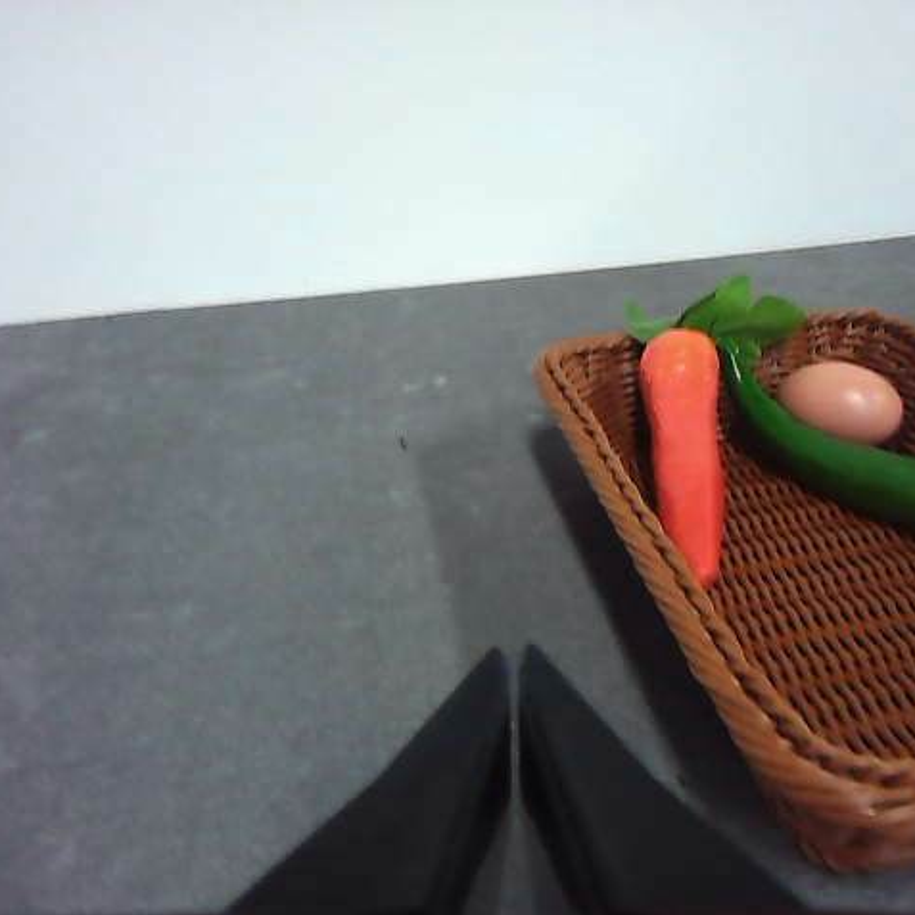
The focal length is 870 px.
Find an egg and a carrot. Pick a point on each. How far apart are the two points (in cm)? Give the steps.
Egg: at (839, 398), depth ≈ 41.1 cm
Carrot: at (681, 355), depth ≈ 40.1 cm
Offset across the image ≈ 7.8 cm
Depth offset = 41.1 - 40.1 = 1.0 cm
Total distance = √(offset across the image² + depth offset²) = √(7.8² + 1.0²) = 7.9 cm
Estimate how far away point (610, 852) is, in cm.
7.3
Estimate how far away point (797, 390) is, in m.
0.426
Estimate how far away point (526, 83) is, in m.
0.679
